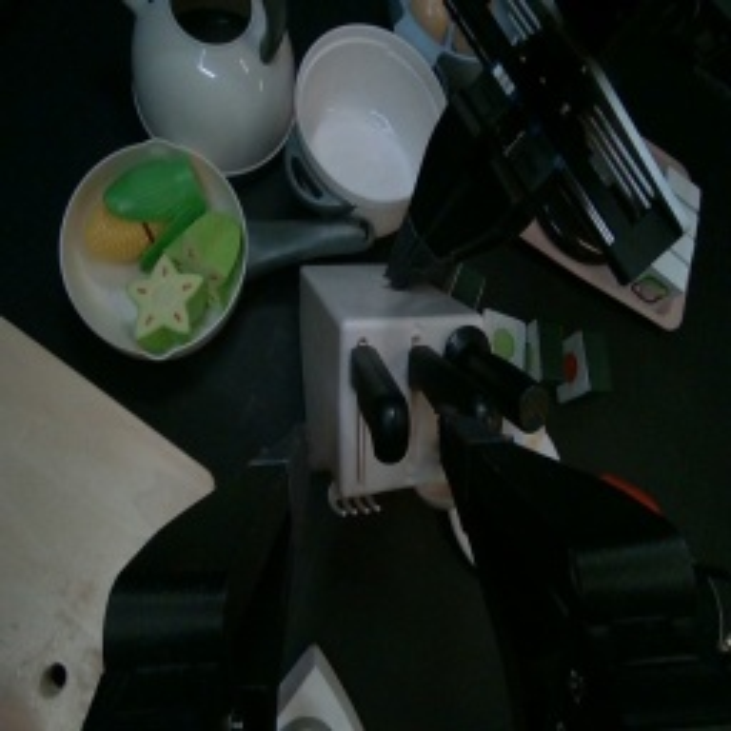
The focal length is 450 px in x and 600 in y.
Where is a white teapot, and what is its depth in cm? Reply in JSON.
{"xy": [212, 58], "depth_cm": 28.7}
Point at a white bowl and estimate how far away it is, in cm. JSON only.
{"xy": [372, 115], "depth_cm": 36.4}
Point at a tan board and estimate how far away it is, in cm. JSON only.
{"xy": [64, 529], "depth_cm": 17.1}
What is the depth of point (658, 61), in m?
0.461
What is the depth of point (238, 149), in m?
0.315
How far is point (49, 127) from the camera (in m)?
0.312
